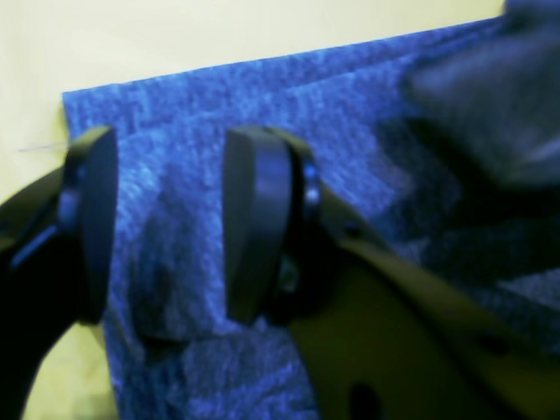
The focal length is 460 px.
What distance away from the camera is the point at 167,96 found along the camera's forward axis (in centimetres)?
16.7

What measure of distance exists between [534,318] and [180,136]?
6.54 inches

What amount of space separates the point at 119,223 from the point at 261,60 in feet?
0.282

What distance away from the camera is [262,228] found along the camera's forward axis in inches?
3.55

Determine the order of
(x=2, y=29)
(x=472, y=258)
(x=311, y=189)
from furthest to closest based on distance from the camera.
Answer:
(x=472, y=258)
(x=2, y=29)
(x=311, y=189)

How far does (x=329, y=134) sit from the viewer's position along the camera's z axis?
0.630ft

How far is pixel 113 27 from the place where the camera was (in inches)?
6.59

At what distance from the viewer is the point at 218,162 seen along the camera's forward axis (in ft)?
0.564

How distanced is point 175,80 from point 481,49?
0.127 meters

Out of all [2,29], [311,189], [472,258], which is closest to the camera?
[311,189]

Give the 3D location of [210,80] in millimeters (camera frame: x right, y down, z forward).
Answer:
(-27, -51, 174)

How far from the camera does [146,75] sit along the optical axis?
171mm

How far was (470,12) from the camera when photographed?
0.226 m

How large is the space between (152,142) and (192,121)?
1.8cm

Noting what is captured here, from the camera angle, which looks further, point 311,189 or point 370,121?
point 370,121

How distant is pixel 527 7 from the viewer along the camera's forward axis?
202 mm

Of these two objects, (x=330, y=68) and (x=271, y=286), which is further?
(x=330, y=68)

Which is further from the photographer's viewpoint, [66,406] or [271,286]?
[66,406]

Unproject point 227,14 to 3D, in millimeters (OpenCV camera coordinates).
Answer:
(-22, -81, 185)

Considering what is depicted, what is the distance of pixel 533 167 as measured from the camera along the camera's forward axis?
0.606ft

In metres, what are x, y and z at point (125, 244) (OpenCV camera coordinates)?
(-0.056, 0.013, 0.159)

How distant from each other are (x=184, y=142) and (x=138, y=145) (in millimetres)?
17
